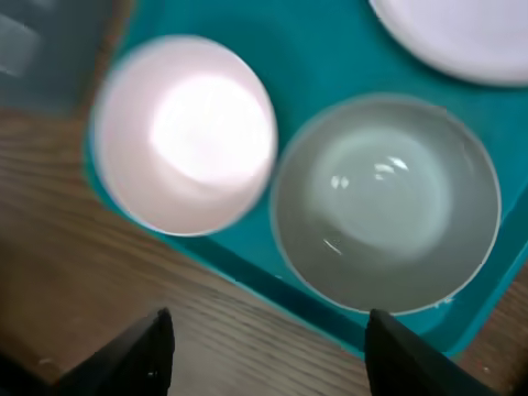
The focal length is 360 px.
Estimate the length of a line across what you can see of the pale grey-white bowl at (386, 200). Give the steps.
Real span ≈ 12.5 cm
Edge pixels: (271, 196), (500, 211)
Apparent span = √((500 − 271)² + (211 − 196)²) = 229 px
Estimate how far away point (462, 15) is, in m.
0.213
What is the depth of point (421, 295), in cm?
20.4
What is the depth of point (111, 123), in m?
0.235
